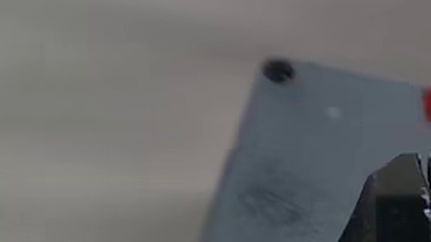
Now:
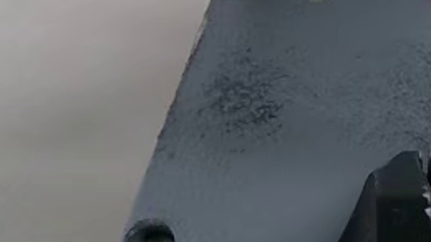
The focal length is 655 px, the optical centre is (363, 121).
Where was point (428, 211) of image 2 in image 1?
on the gripper
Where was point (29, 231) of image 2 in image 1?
out of view
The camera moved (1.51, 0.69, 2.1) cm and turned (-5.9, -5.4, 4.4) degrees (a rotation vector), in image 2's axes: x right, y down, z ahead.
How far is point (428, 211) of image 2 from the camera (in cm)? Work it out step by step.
Same point in image 1: it moves with the camera, so can't triangulate
Estimated depth ≈ 8.1 cm
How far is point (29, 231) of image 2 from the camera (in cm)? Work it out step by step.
Same point in image 1: out of view, so can't triangulate
Estimated depth ≈ 15.1 cm
